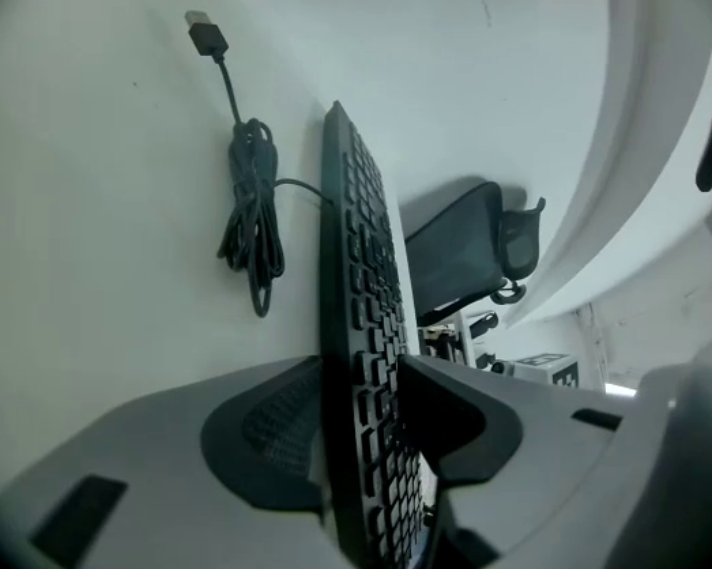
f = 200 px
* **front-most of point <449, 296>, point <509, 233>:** Point <509, 233>.
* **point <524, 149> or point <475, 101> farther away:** Point <524, 149>.
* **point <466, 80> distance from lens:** 23.3 cm.
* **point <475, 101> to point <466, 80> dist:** 5.0 cm.
